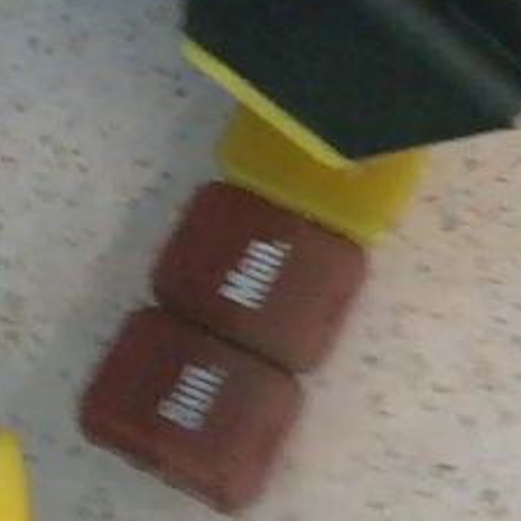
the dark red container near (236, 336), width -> 0.039 metres
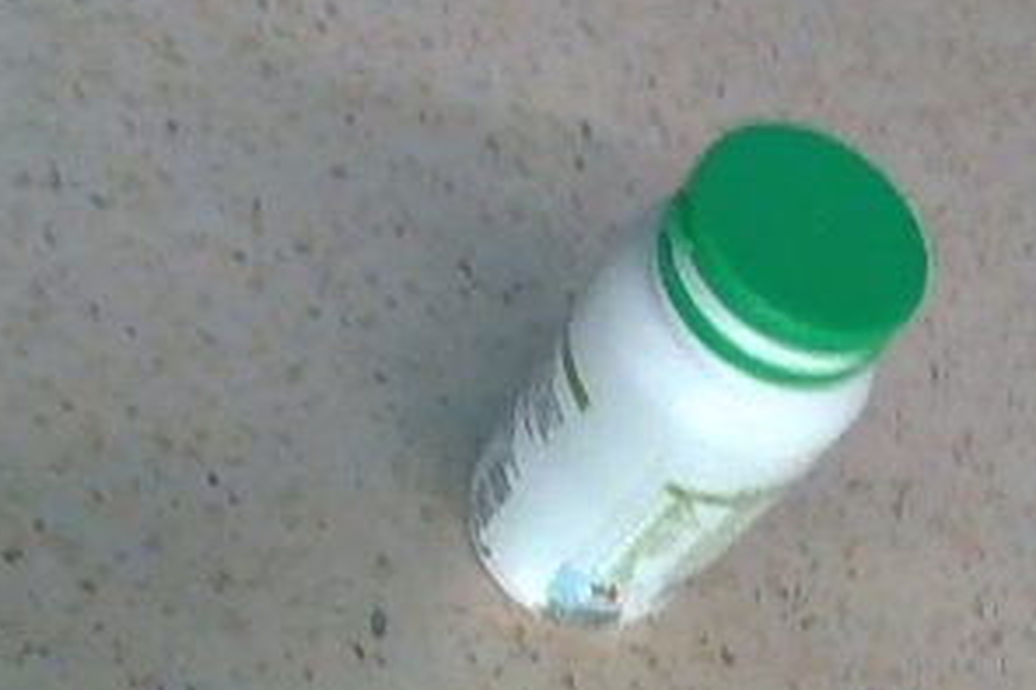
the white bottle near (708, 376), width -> 0.046 metres
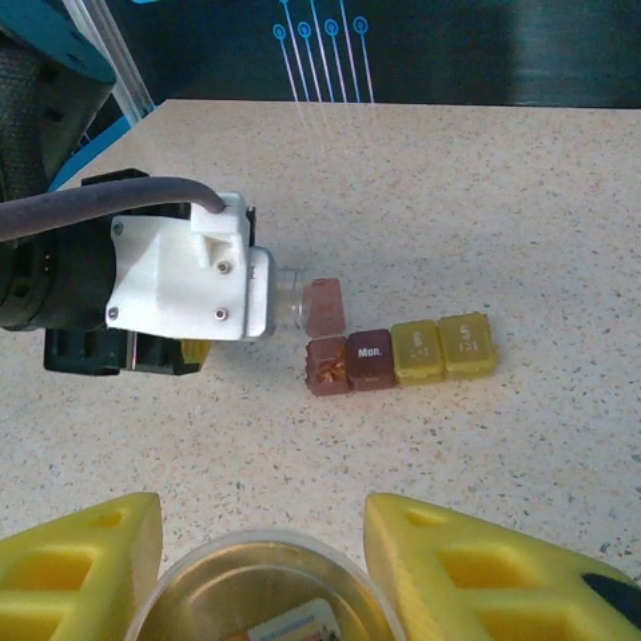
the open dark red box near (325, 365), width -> 0.026 metres
